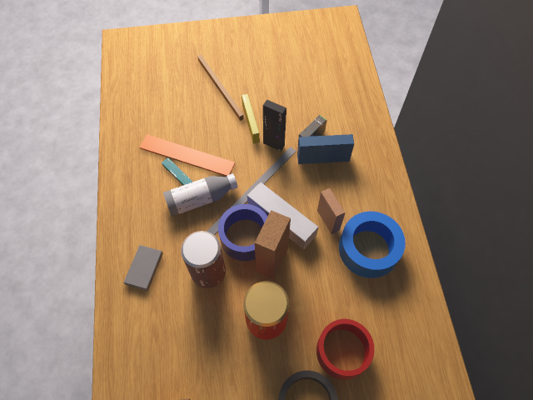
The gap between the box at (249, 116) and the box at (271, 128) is 0.8 centimeters.
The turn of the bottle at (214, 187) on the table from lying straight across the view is 22 deg.
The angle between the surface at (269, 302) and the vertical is 90 deg.
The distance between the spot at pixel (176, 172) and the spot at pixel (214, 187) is 10.9 centimeters.
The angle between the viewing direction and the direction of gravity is 27 deg.
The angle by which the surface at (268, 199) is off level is 0 deg.
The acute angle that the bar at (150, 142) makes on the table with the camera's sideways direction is 20 deg.
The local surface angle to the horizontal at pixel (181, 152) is 0 deg.
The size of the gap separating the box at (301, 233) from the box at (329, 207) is 2.6 centimeters.
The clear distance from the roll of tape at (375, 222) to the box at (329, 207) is 0.8 centimeters.
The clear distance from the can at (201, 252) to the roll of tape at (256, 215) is 1.6 centimeters.
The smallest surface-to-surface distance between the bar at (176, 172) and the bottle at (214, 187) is 1.1 centimeters.
